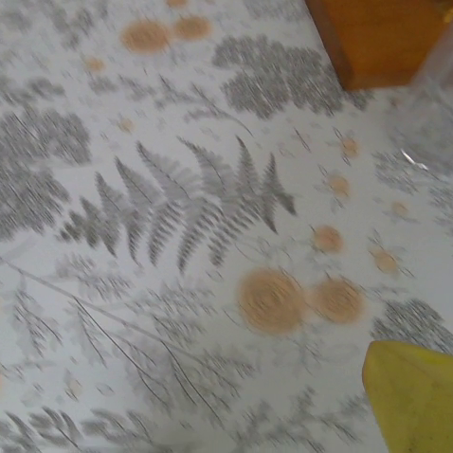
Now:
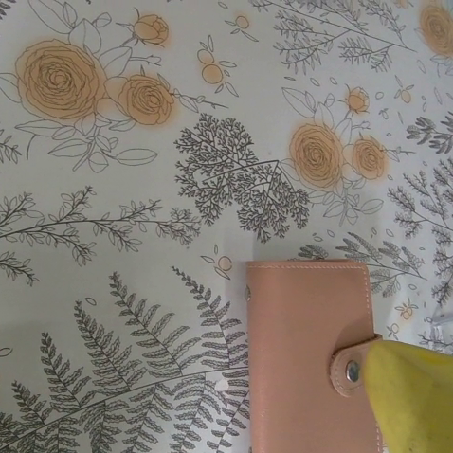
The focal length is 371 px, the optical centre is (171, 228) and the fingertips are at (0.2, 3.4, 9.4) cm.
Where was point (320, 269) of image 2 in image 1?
out of view
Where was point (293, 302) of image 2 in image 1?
out of view
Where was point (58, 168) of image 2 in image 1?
[282, 375]
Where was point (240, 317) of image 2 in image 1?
out of view
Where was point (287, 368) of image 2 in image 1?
out of view
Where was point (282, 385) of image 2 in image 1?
out of view
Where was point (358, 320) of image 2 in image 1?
out of view
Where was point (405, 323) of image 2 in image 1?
out of view
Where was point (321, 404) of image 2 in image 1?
out of view
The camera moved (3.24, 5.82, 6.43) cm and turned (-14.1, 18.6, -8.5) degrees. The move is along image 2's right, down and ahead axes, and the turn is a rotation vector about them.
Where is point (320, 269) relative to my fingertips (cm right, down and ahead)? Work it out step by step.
In image 1: out of view, so can't triangulate
Depth by eye ~ 18.1 cm
Right of the camera = (x - centre x) * depth / focal length = (320 - 171) * 18.1 / 371 = 7.3 cm
Down from the camera = (y - centre y) * depth / focal length = (269 - 228) * 18.1 / 371 = 2.0 cm
From the fingertips = (right, down, depth) - fingertips = (7.3, 2.0, 18.1) - (0.2, 3.4, 9.4) = (7.1, -1.4, 8.7) cm
If I closed now, would that point be between the fingertips? no
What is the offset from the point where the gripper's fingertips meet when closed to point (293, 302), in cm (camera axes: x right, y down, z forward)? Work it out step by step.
In image 1: out of view, so can't triangulate
Depth by eye ~ 17.1 cm
Right of the camera = (x - centre x) * depth / focal length = (293 - 171) * 17.1 / 371 = 5.6 cm
Down from the camera = (y - centre y) * depth / focal length = (302 - 228) * 17.1 / 371 = 3.4 cm
From the fingertips = (right, down, depth) - fingertips = (5.6, 3.4, 17.1) - (0.2, 3.4, 9.4) = (5.4, 0.0, 7.7) cm
If I closed now, would that point be between the fingertips? no
